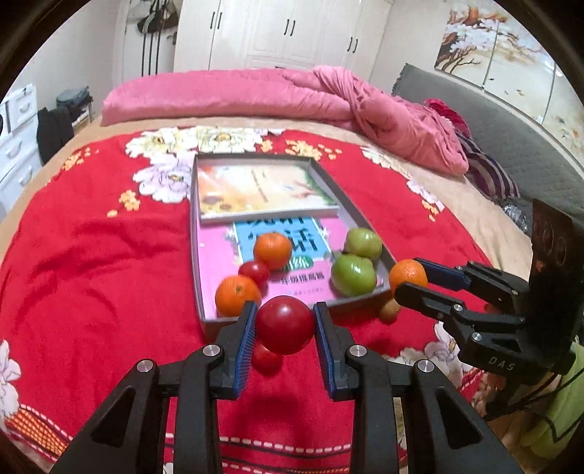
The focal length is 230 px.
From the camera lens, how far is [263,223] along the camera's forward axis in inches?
11.48

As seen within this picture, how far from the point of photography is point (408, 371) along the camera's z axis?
66 mm

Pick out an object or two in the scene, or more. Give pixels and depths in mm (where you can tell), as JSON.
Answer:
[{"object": "red flowered bedspread", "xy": [91, 277]}, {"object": "small tan fruit", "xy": [389, 310], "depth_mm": 226}]

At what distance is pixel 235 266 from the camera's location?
23.7cm

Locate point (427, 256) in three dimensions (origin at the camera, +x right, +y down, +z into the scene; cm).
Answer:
(23.6, 1.1, 32.9)

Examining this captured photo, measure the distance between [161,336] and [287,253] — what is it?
0.487 ft

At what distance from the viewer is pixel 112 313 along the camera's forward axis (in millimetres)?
162

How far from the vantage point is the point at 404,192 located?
438 millimetres

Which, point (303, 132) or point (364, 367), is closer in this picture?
point (364, 367)

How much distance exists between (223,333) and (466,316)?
0.467ft

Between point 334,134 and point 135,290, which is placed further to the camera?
point 334,134

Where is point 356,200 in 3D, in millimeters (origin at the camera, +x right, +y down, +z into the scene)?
(122, -87, 379)

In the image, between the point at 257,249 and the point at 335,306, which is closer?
the point at 335,306

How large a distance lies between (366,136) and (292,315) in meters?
0.833

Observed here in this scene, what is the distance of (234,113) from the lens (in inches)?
24.02

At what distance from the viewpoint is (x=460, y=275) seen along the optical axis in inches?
5.75

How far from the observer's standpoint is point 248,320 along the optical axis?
9.8cm

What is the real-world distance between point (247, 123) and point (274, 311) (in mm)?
636
